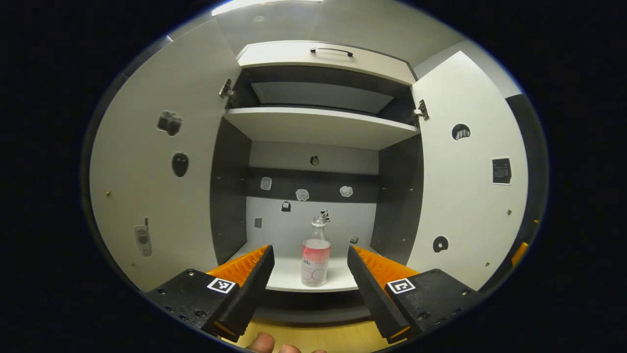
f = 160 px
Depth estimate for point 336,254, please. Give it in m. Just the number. 0.468
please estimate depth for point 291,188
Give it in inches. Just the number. 20.8
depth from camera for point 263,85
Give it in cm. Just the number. 38.1
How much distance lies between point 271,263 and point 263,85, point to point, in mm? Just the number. 499
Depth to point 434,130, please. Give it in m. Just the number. 0.247
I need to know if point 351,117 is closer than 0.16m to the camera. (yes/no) no
